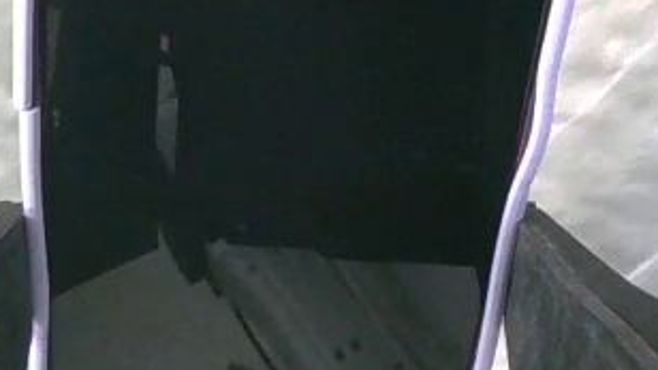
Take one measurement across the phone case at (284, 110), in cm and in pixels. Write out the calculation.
True span: about 7.4 cm
Edges: (15, 80), (546, 141)
Span in the image = sqrt((546 - 15)^2 + (141 - 80)^2) = 534 px
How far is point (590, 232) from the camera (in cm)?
23.1
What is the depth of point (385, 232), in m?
0.134
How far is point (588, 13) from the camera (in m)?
0.235
